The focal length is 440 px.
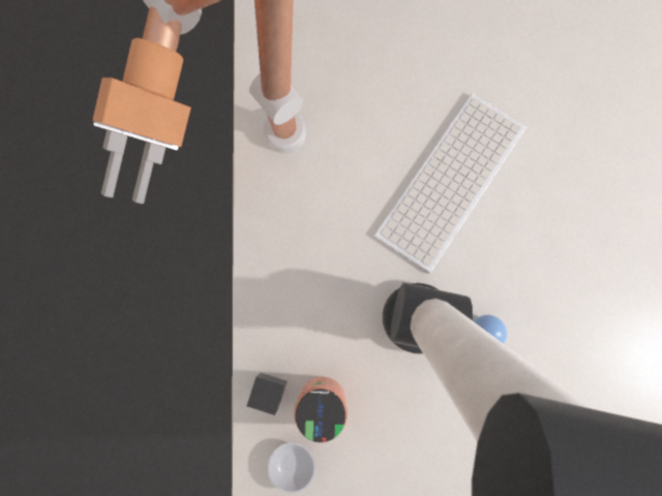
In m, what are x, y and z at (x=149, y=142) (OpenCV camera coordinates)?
(-0.281, -0.164, 0.679)

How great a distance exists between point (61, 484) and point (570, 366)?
1.769m

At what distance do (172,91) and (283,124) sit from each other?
0.669 ft

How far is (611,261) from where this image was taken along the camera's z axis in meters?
0.855

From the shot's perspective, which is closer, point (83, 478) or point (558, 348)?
point (558, 348)

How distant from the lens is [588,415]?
0.218 metres

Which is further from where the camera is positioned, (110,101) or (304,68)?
(304,68)

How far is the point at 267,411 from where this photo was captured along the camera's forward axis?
765 mm

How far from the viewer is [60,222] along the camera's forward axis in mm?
1760

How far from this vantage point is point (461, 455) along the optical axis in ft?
2.637

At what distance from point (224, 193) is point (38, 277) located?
2.616ft

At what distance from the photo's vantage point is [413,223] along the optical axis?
0.849 metres

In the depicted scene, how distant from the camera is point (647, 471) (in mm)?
190

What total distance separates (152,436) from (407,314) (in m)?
1.384

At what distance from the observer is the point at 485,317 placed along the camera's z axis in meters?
0.792

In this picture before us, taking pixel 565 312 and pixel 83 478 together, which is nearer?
pixel 565 312

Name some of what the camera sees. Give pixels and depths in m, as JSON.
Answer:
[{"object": "bowl", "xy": [291, 467], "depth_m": 0.797}, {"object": "block", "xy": [267, 394], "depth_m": 0.769}, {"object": "keyboard", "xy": [450, 183], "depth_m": 0.864}, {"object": "jar", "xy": [321, 409], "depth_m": 0.693}]

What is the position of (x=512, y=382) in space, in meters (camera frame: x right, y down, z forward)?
(0.130, 0.097, 0.315)
